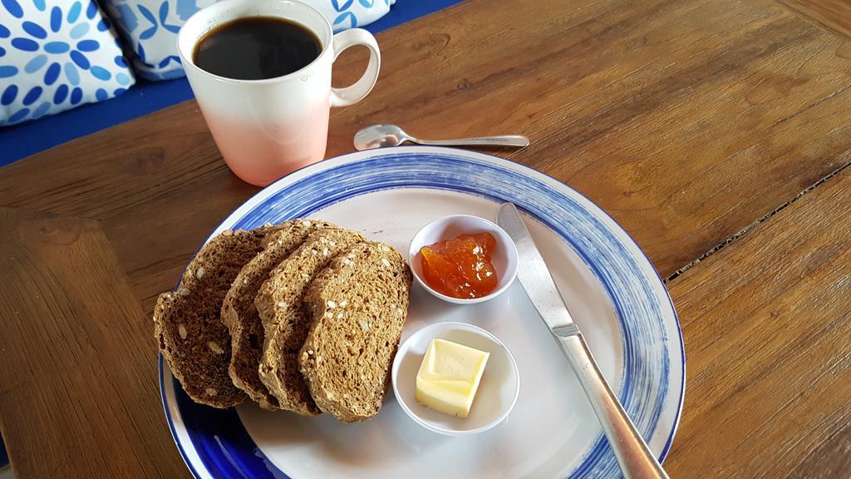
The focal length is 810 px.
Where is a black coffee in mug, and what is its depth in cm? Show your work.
Pixel: (257, 48)
Edge pixels: (192, 54), (320, 43)
Apparent span = sqrt((320 - 192)^2 + (54 - 43)^2) = 128 px
Real span ≈ 7.4 cm
Distance from the camera = focal length * real span / apparent span = 810 * 7.4 / 128 = 46.8 cm
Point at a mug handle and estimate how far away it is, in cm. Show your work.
Pixel: (367, 75)
Edge pixels: (351, 104), (361, 28)
Apparent span = sqrt((361 - 351)^2 + (104 - 28)^2) = 77 px
Real span ≈ 4.7 cm
Distance from the camera = focal length * real span / apparent span = 810 * 4.7 / 77 = 49.4 cm
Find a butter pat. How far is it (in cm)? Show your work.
Pixel: (450, 377)
Edge pixels: (438, 410), (461, 344)
Apparent span = sqrt((461 - 438)^2 + (410 - 344)^2) = 70 px
Real span ≈ 3.5 cm
Distance from the camera = focal length * real span / apparent span = 810 * 3.5 / 70 = 40.5 cm
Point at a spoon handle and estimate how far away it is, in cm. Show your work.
Pixel: (479, 141)
Edge pixels: (410, 140), (528, 140)
Apparent span = 528 - 410 = 118 px
Real span ≈ 7.7 cm
Distance from the camera = focal length * real span / apparent span = 810 * 7.7 / 118 = 52.9 cm
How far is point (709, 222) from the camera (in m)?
0.488
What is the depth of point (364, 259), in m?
0.434
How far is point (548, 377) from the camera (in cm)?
42.5
